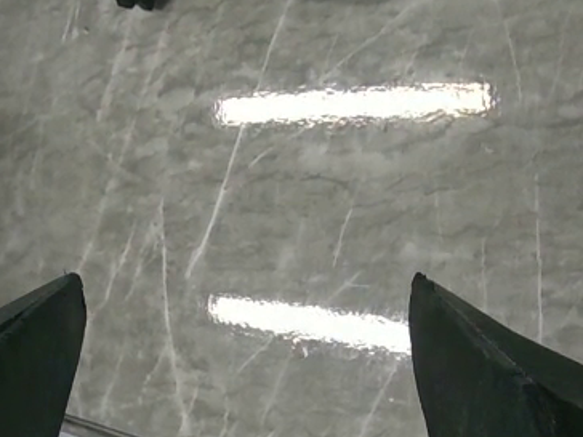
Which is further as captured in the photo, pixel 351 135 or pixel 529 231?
pixel 351 135

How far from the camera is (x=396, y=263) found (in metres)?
0.301

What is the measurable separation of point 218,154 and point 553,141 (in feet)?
0.562

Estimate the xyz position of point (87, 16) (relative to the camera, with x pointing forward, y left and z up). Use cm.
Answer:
(39.7, 13.1, 13.0)

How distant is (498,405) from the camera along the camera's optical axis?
0.092m

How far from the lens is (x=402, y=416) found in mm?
301

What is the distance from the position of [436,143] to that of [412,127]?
0.014 m

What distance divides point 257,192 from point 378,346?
0.102 meters

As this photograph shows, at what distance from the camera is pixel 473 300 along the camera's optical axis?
0.930 feet

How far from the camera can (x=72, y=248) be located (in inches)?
16.11

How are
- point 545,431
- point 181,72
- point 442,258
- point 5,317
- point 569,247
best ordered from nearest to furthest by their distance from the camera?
1. point 545,431
2. point 5,317
3. point 569,247
4. point 442,258
5. point 181,72

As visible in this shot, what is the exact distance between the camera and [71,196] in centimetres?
40.9

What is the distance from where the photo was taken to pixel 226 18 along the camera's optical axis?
0.344m

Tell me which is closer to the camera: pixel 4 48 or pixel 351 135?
pixel 351 135

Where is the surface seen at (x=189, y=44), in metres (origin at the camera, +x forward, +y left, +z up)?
(0.356, 0.058, 0.100)

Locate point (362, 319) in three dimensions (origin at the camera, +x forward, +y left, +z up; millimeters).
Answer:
(310, -34, -49)

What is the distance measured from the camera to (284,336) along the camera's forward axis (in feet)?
1.090

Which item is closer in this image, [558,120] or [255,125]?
[558,120]

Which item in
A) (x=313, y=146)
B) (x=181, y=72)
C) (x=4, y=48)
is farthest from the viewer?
(x=4, y=48)

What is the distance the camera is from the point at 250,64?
0.337 m

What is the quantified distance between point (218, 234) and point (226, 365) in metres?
0.073

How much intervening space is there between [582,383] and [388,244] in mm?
215

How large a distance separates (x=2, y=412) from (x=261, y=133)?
246 mm
